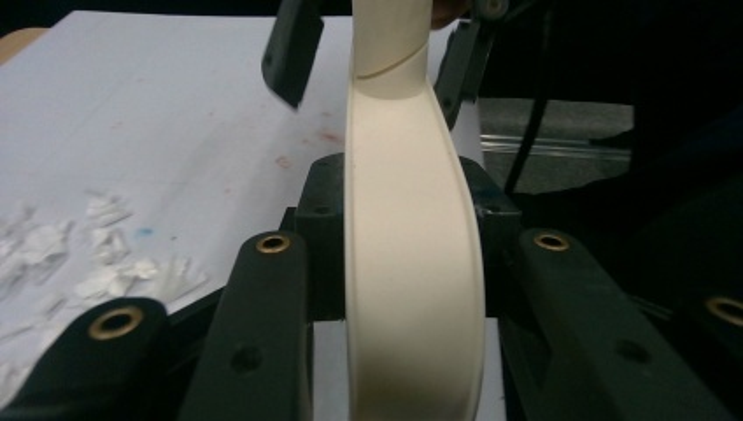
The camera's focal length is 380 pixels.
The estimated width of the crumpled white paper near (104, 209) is 3 cm.
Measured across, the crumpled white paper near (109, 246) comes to 2 cm.
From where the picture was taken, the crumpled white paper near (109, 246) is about 25 cm away.
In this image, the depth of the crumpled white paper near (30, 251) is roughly 25 cm.
